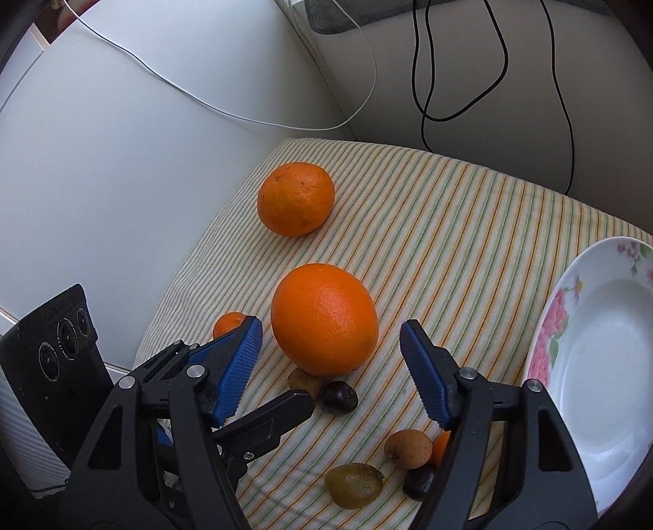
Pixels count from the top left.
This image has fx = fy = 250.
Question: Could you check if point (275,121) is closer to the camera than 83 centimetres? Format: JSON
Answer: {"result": true}

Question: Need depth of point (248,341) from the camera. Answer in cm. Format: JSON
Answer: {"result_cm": 9.4}

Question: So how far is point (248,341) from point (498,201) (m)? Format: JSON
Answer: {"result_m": 0.193}

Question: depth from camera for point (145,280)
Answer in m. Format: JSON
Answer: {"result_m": 0.281}

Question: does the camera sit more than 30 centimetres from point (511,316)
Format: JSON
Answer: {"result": false}

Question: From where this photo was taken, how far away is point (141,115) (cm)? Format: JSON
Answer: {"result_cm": 20.3}

